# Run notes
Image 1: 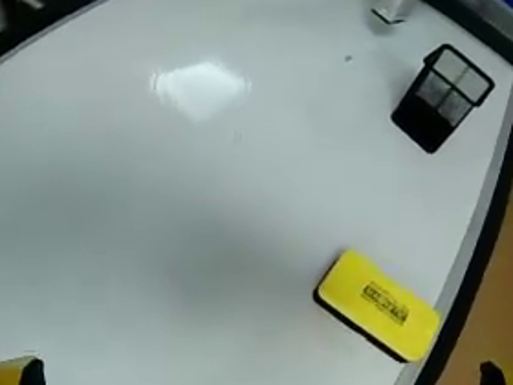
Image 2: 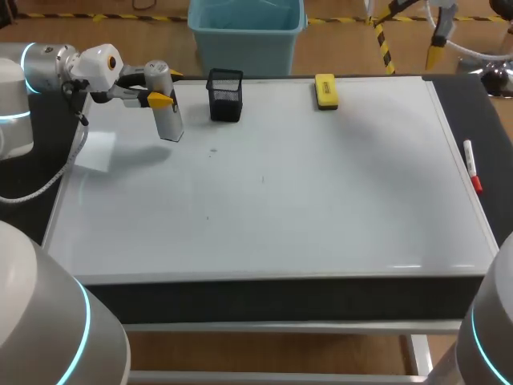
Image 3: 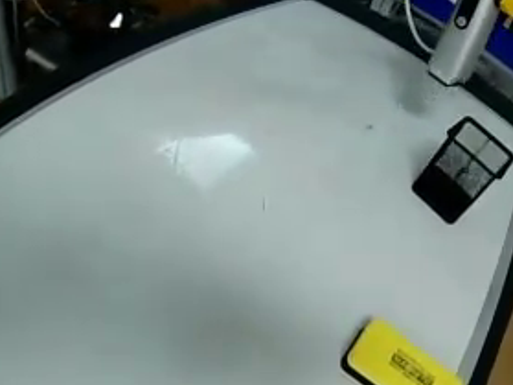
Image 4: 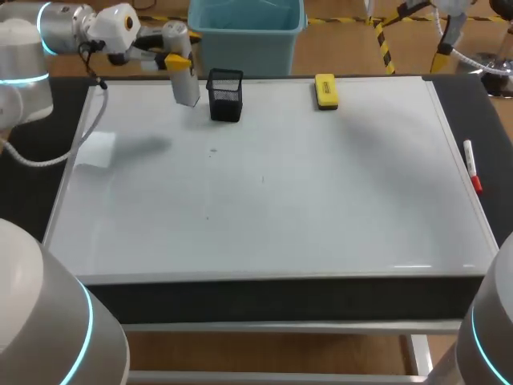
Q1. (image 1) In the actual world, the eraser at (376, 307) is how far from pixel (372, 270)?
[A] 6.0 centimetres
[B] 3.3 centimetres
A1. B

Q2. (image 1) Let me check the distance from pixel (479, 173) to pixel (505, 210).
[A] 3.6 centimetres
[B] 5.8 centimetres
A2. B

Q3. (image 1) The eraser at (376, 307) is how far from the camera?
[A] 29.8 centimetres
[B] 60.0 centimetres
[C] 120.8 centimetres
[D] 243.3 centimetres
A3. A

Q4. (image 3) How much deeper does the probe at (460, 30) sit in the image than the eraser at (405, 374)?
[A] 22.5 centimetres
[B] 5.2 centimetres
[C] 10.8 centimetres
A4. C

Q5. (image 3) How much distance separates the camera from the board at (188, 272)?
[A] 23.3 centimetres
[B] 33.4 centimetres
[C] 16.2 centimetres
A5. B

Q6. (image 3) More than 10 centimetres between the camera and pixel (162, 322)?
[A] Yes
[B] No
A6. A

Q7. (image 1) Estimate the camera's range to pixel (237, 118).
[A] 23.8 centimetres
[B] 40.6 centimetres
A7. B

